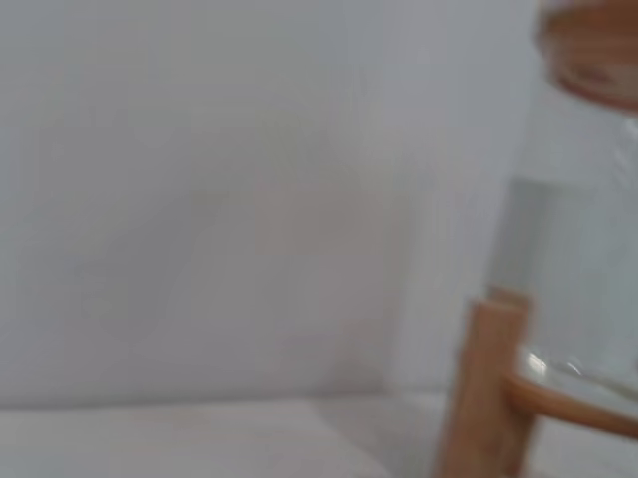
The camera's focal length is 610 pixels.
the surface at (293, 135) camera depth:
18.8 inches
the pale wall at (199, 199)/the surface at (523, 55) closer to camera:
the pale wall at (199, 199)
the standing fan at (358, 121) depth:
not in frame
